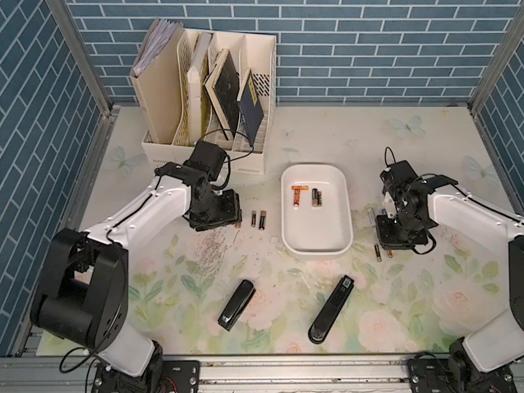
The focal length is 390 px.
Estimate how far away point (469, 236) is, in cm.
58.5
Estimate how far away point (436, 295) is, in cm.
86.6
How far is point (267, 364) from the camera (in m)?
0.784
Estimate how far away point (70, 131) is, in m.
1.065
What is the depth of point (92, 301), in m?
0.444
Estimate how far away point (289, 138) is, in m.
1.148
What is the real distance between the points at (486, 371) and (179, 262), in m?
0.638
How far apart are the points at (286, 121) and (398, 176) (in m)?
0.494
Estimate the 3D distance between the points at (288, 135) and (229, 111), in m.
0.195
